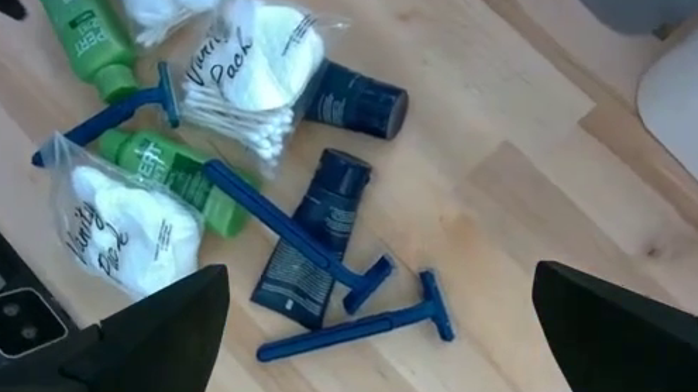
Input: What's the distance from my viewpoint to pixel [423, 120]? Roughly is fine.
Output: Approximately 0.26 metres.
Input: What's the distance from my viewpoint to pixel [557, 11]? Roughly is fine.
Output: Approximately 0.24 metres.
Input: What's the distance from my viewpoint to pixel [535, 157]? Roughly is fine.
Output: Approximately 0.25 metres.
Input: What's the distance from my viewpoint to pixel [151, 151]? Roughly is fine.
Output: Approximately 0.26 metres.
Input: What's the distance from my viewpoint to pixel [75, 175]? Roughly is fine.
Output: Approximately 0.25 metres.
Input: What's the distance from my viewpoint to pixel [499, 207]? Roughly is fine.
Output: Approximately 0.25 metres.
